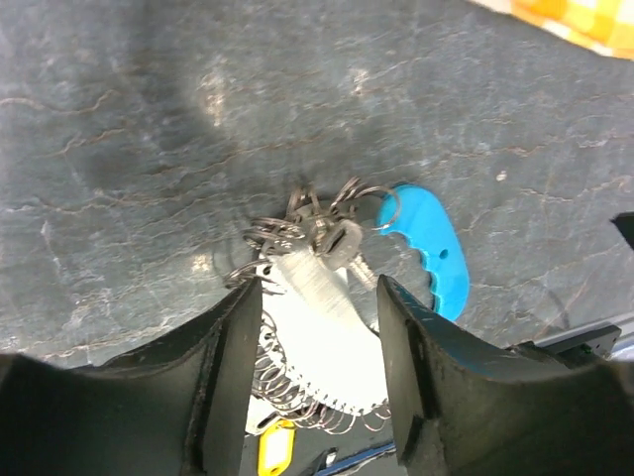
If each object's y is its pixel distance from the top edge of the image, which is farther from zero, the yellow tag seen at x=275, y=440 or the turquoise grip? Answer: the yellow tag
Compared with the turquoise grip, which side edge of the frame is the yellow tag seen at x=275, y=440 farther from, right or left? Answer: right
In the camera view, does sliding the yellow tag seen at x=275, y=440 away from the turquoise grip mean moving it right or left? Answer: left
